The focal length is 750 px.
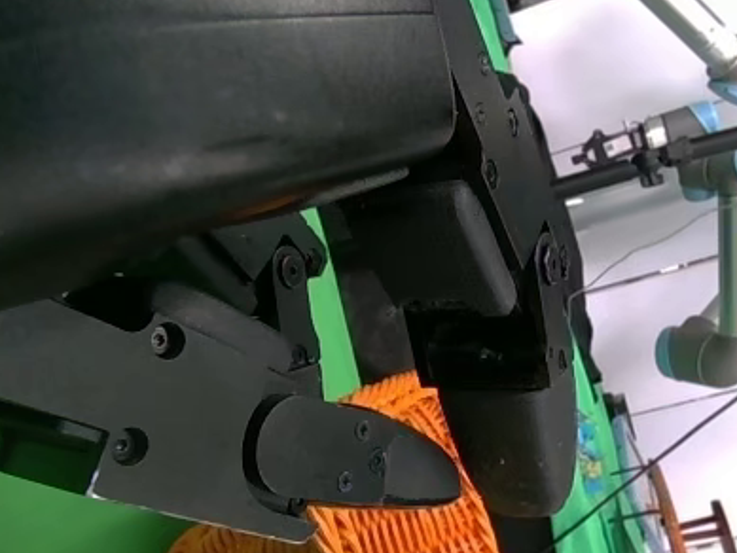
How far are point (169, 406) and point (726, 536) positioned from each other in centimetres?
115.5

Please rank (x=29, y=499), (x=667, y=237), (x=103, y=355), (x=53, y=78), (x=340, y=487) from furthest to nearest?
(x=667, y=237) → (x=29, y=499) → (x=340, y=487) → (x=103, y=355) → (x=53, y=78)

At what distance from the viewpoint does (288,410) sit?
0.390 ft

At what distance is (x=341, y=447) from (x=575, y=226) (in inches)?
66.47

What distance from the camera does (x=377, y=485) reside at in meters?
0.13

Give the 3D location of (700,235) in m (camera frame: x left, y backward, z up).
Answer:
(-0.879, -1.889, 0.112)

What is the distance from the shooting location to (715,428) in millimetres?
1958

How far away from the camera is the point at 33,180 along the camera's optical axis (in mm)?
68

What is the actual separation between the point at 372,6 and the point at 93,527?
216mm

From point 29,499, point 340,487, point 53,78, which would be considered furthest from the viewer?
point 29,499

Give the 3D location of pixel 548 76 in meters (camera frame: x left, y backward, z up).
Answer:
(-0.494, -2.037, 0.546)

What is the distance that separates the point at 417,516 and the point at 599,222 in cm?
144.4

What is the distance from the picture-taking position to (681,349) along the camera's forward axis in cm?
147.8

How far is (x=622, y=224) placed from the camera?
6.081ft

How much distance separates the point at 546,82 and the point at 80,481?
2089mm

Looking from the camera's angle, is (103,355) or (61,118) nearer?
(61,118)

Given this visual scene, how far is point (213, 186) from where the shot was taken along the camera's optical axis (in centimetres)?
8.2

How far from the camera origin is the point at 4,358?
0.287 ft

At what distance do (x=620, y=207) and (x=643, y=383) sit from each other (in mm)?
608

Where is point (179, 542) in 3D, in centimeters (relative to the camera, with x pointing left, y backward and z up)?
(7.1, -28.3, -10.1)

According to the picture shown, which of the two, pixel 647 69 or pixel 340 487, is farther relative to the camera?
pixel 647 69

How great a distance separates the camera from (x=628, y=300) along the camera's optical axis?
1.97 metres

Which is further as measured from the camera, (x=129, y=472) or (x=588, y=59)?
(x=588, y=59)
